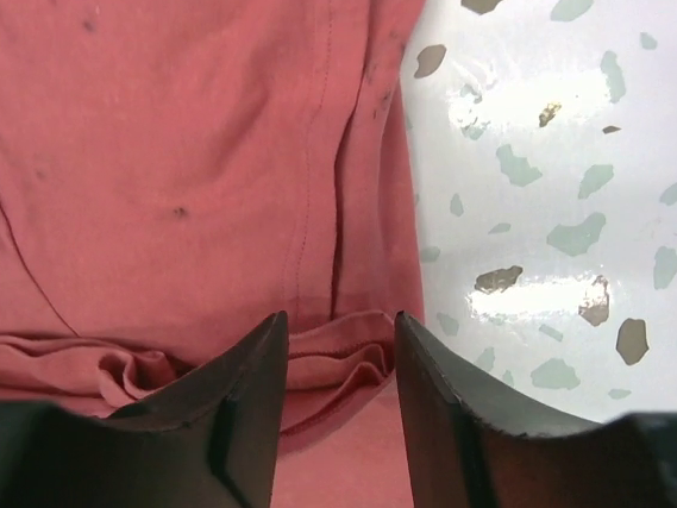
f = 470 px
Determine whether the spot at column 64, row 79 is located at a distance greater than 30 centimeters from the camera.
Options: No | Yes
No
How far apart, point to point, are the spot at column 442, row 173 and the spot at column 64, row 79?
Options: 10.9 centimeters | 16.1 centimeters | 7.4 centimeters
16.1 centimeters
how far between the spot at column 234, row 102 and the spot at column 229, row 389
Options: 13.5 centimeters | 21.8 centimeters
13.5 centimeters
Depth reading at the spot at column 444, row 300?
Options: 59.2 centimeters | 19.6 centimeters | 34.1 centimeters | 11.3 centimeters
19.6 centimeters
